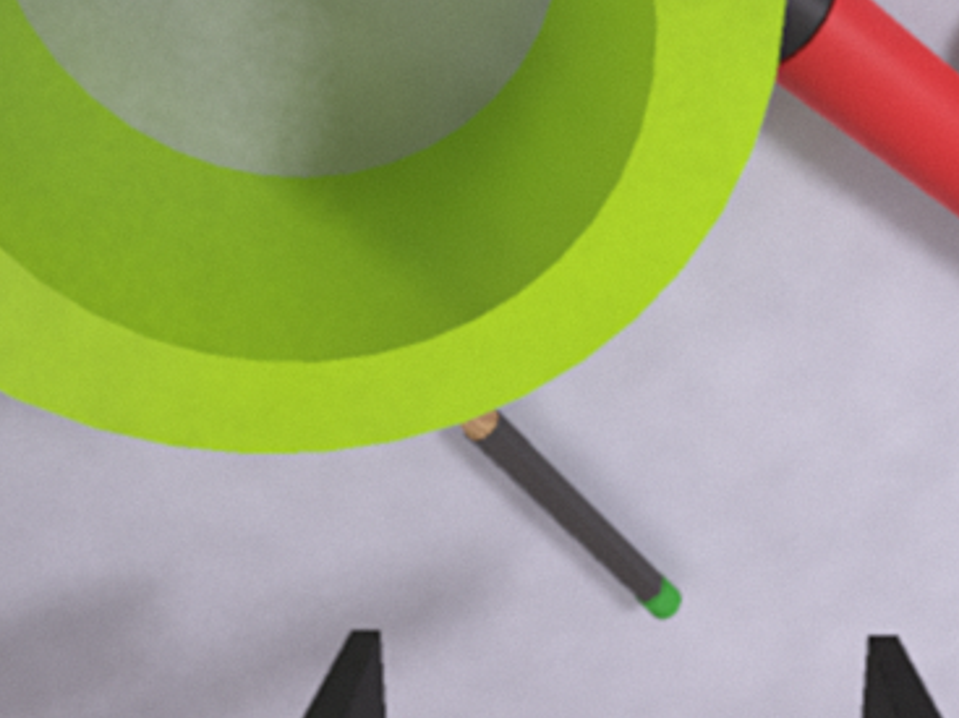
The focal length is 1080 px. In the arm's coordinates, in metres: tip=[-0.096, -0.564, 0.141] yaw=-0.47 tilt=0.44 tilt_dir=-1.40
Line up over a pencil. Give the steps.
Pencil: at (573, 513)
Where the gripper would land: (548, 447)
Error right in the picture ≈ 0.003 m
Error up in the picture ≈ -0.012 m
Picture right, in the arm's axes = (cos(yaw), sin(yaw)) = (cos(-0.47), sin(-0.47)) = (0.892, -0.453)
Picture up, in the arm's axes = (-sin(yaw), cos(yaw)) = (0.453, 0.892)
Move = error right × picture right + error up × picture up = 0.003 × (0.892, -0.453) + (-0.012) × (0.453, 0.892) = (-0.003, -0.012) m
Target = tip + move = (-0.096, -0.564) + (-0.003, -0.012) = (-0.099, -0.576) m
Distance to move = √((-0.003)² + (-0.012)²) = 0.012 m
Lined up before the move (within 0.02 m)? 0.012 < 0.02, so yes
